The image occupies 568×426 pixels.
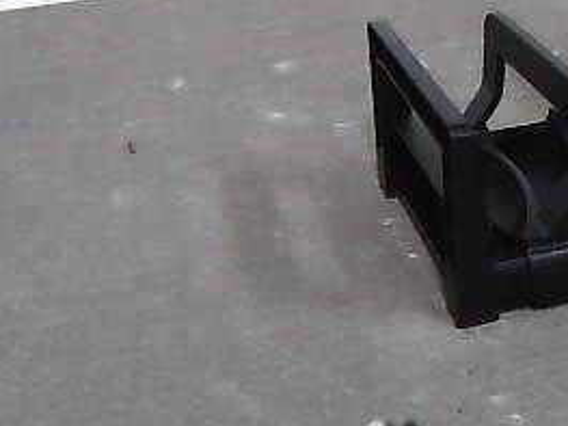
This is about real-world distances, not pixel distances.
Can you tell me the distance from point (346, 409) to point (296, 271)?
0.293 ft

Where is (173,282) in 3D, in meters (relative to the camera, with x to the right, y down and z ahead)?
(-0.044, 0.028, 0.402)

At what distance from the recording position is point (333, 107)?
0.541m

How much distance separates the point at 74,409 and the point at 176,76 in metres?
0.304

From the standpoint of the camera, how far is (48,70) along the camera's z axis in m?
0.634

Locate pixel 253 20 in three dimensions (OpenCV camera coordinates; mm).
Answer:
(-20, -131, 682)

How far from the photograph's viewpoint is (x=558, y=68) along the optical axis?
0.353 metres

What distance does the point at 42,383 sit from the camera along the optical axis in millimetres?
354

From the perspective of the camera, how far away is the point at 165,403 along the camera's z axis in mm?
336

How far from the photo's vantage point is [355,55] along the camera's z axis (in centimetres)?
60.8

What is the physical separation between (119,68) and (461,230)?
0.344 m

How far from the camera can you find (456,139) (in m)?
0.317

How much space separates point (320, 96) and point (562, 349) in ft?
0.852

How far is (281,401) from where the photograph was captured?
329 mm

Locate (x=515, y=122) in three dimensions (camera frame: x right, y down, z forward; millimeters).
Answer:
(119, -47, 499)

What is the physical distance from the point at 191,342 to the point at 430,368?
3.54 inches

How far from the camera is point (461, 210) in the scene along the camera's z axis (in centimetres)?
33.3

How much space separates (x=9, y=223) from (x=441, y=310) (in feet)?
0.689
